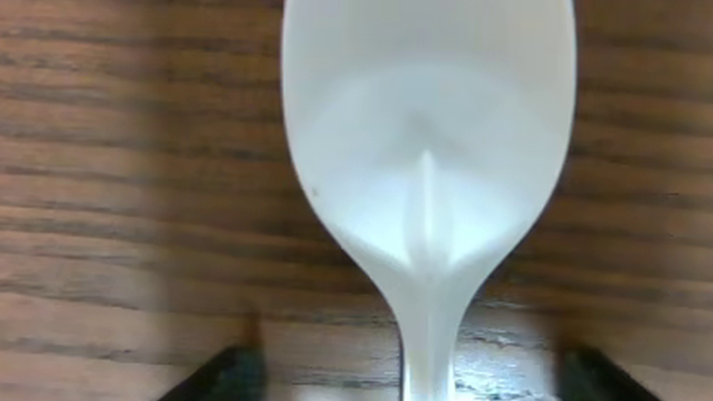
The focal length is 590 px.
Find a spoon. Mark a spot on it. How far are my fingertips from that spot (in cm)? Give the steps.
Where the fingertips would meet: pixel (396, 378), depth ~ 9.5 cm
Spoon: pixel (428, 18), depth ~ 7.8 cm
Forward = object depth - fingertip depth = 7.8 - 9.5 = -1.7 cm
Right of the fingertips ~ 0.4 cm
Down from the fingertips ~ -5.4 cm
Straight-line distance = sqrt(forward**2 + right**2 + down**2) = sqrt((-1.7)**2 + 0.4**2 + (-5.4)**2) = 5.7 cm
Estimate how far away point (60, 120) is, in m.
0.090
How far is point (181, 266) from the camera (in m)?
0.095
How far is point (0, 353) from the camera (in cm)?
9.9
